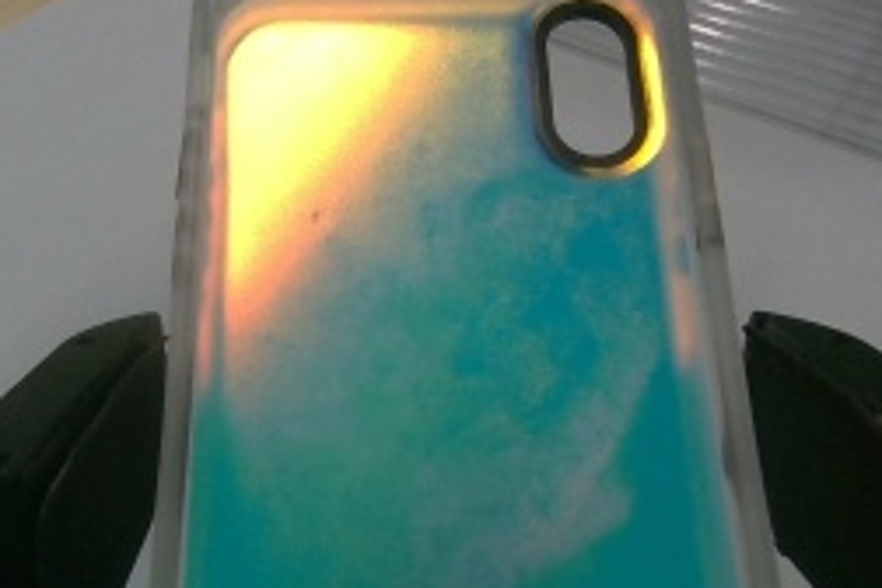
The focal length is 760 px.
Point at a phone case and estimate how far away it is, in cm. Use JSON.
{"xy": [463, 547], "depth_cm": 8.4}
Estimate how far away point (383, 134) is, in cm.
9.7
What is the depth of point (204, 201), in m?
0.09
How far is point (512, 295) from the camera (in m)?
0.09
